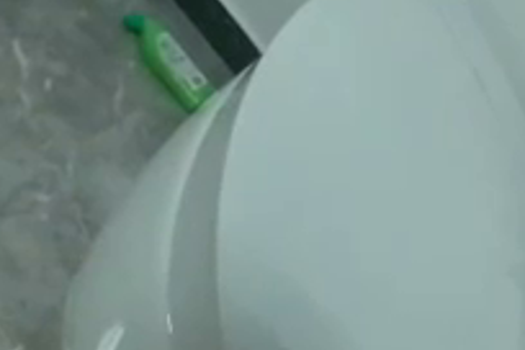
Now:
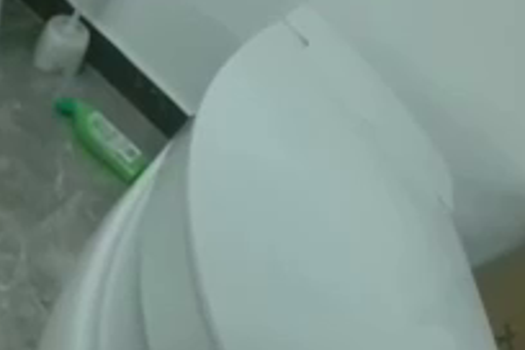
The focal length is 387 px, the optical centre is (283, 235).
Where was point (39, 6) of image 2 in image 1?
out of view
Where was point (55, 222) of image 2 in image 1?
[108, 139]
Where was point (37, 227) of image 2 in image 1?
[89, 141]
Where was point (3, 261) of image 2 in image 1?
[48, 170]
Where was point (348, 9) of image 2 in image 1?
out of view
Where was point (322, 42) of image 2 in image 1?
out of view
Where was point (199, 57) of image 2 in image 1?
out of view
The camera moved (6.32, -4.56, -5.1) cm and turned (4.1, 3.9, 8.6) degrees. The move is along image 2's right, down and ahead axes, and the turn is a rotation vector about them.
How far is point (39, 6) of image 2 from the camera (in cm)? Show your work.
Match in image 1: out of view, so can't triangulate
Estimated depth ≈ 77.9 cm
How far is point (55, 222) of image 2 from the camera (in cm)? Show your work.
Match in image 1: (108, 139)
Lens distortion: too large to triangulate
Estimated depth ≈ 64.1 cm
